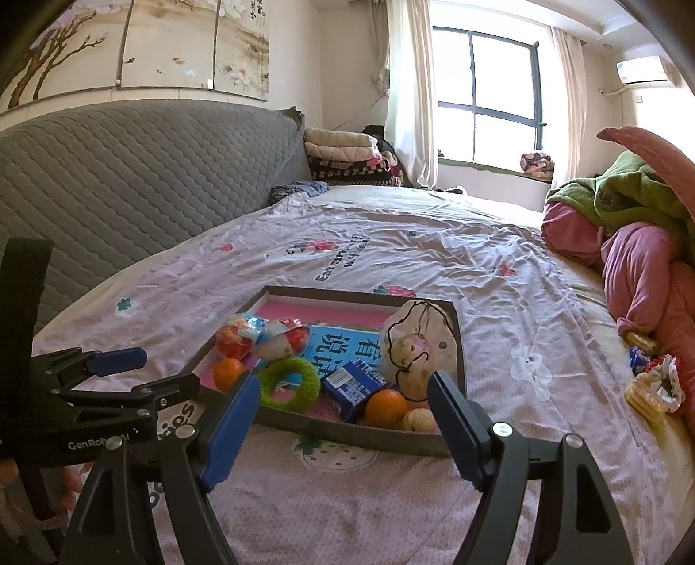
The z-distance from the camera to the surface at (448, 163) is 247 centimetres.
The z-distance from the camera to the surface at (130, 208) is 61 centimetres.
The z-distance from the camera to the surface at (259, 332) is 31 centimetres.
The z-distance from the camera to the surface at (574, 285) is 48 centimetres.
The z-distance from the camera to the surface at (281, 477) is 18 centimetres.
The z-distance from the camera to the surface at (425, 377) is 25 centimetres.
